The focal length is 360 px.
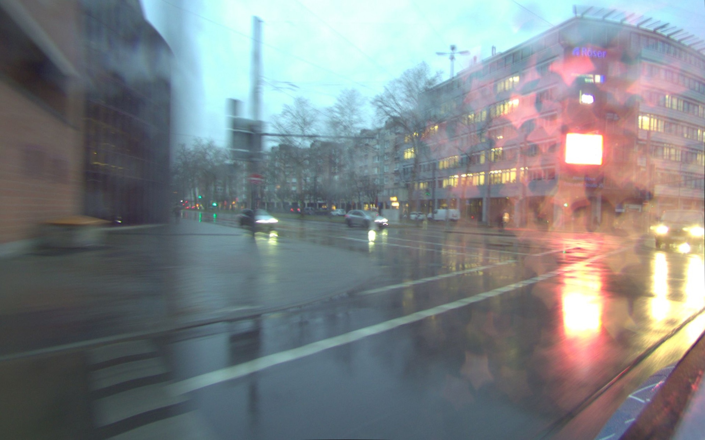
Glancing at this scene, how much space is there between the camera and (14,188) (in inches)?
392

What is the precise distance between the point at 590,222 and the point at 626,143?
35.3 ft

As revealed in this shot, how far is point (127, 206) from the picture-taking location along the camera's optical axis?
19.7 metres

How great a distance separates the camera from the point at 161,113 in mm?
5379

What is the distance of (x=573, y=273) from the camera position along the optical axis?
9.39 metres

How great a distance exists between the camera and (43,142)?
1187 centimetres

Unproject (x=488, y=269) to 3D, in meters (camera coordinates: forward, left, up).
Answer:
(10.13, -3.90, -1.44)

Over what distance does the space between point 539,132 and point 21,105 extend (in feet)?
167

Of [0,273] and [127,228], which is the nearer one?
[0,273]

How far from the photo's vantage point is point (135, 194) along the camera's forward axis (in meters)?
20.4

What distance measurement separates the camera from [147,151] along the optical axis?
21539 millimetres

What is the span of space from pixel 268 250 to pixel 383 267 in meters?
4.81

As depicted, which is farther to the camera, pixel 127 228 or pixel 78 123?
pixel 127 228

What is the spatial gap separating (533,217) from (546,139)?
11662 mm

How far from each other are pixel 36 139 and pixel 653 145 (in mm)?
54924

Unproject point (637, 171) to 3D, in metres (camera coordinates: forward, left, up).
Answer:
(45.30, -36.08, 5.26)

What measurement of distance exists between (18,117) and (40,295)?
6966 mm

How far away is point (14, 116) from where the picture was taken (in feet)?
32.6

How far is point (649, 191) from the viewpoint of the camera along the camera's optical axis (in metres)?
43.0

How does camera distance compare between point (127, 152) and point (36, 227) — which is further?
point (127, 152)

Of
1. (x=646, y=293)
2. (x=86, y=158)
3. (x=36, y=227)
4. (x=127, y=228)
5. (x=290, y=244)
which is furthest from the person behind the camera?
(x=127, y=228)

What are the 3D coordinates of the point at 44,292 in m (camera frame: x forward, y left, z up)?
(6.31, 5.25, -1.28)

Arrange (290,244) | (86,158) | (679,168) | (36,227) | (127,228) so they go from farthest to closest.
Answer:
(679,168) > (127,228) > (86,158) > (290,244) > (36,227)
